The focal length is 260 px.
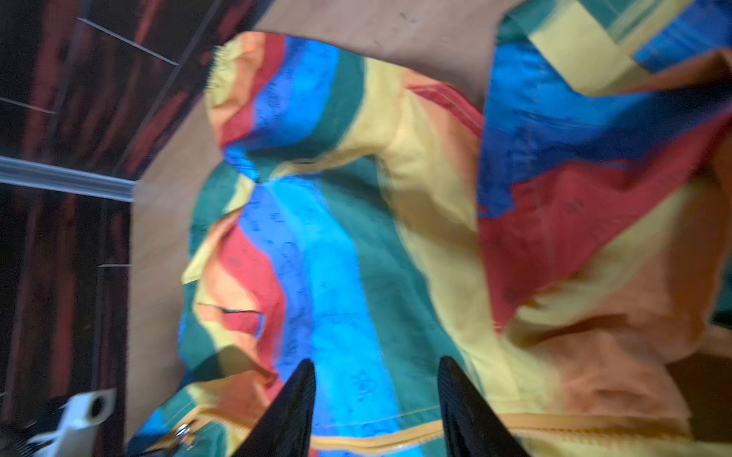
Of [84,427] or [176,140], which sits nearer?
[84,427]

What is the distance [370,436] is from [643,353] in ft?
0.484

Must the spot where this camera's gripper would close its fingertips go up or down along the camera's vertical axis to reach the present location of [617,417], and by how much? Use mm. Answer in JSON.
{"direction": "down", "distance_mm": 22}

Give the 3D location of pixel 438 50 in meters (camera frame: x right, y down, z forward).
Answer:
(0.052, -0.131, 0.205)

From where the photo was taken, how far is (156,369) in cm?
46.8

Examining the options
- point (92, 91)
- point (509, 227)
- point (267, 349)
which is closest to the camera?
point (509, 227)

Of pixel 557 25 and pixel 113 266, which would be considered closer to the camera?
pixel 557 25

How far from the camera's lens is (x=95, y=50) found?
38.6cm

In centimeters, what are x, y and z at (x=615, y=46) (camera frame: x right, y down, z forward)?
(12.9, -8.9, 13.6)

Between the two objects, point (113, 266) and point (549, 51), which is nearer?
point (549, 51)

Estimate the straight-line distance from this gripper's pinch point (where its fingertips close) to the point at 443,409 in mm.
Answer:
27

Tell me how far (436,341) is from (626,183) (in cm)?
11.6

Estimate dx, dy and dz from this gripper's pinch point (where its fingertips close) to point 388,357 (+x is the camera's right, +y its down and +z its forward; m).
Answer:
(0.011, 0.026, 0.064)

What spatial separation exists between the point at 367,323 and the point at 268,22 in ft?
1.329

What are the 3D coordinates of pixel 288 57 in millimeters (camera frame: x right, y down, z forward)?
(-102, -191, 308)

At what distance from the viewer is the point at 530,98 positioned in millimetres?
152

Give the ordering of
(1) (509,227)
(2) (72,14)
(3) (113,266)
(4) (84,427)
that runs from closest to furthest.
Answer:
(1) (509,227)
(4) (84,427)
(2) (72,14)
(3) (113,266)

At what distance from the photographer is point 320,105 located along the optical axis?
276 millimetres

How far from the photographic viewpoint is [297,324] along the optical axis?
217 mm

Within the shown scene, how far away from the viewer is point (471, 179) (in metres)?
0.147

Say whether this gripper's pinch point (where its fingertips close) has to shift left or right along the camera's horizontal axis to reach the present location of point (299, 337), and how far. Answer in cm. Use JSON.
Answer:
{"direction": "left", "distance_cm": 5.9}

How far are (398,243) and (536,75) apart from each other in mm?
125

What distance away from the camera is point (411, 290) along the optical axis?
0.159 meters

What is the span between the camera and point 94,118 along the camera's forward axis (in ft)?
1.618

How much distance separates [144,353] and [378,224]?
62.8cm

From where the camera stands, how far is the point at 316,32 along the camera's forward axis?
0.295 m
